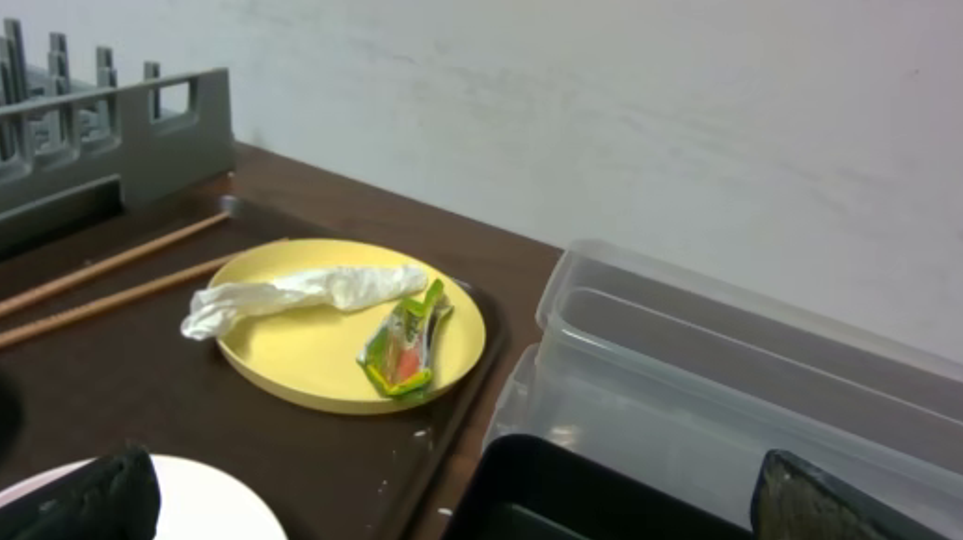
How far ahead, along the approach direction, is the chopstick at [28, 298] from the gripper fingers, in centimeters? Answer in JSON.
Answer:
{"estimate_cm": 25.6}
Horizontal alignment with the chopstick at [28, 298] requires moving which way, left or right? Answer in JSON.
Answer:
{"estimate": "left"}
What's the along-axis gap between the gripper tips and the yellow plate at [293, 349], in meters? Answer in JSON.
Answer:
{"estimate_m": 0.259}
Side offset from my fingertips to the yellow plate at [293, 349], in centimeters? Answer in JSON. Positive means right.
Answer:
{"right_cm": -9.9}
